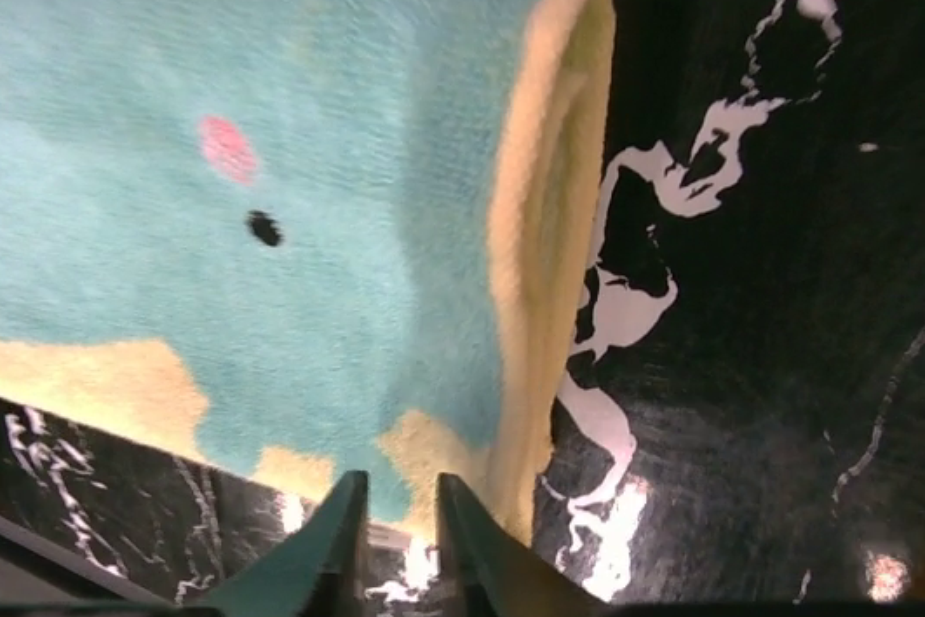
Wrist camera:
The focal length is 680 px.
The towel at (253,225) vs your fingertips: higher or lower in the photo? Higher.
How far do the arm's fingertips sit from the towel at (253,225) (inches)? 2.6 in.
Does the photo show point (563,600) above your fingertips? No.
